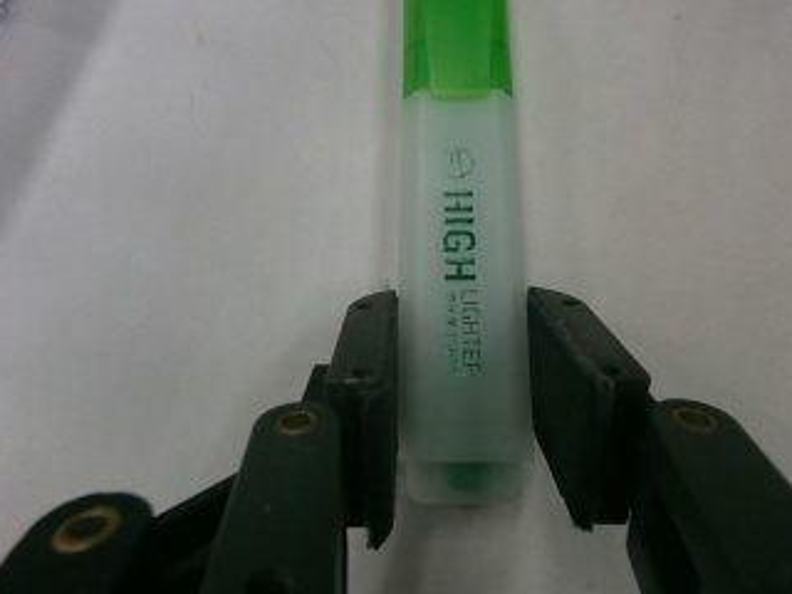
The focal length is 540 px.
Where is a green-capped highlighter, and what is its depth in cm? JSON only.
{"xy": [464, 335], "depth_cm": 8.6}
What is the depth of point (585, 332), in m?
0.080
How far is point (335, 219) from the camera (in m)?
0.120
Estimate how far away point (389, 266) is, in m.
0.117
